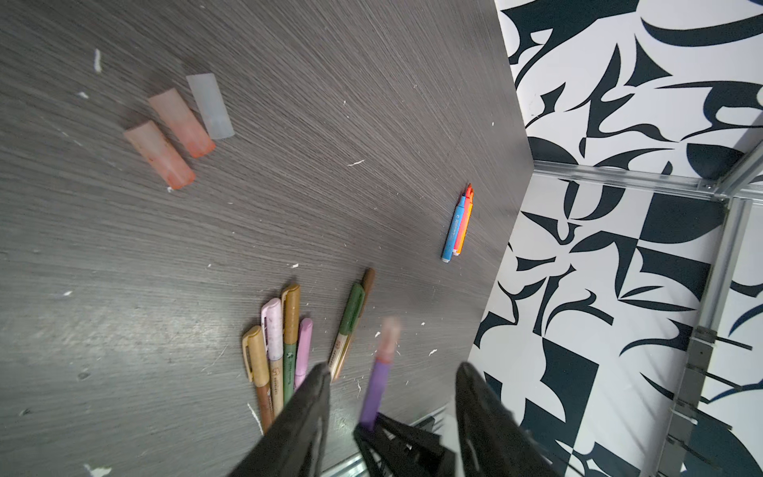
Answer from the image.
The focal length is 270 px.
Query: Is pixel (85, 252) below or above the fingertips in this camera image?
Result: Pixel (85, 252) appears above the fingertips in the camera image.
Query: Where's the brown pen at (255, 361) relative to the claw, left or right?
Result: That's left.
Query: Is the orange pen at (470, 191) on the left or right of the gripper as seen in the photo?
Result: Should be right.
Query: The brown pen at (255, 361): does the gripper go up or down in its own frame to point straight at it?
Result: In the gripper's own frame, pointing straight at the brown pen at (255, 361) requires the gripper to move down.
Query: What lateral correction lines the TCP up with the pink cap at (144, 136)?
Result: 13.7 cm left, approximately.
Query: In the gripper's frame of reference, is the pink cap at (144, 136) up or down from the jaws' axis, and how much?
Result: Offset is 6.4 cm up.
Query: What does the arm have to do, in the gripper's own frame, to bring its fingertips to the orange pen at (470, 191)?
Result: Shift 15.2 cm right, 7.7 cm down and 41.0 cm forward.
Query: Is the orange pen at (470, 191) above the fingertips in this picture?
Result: Yes.
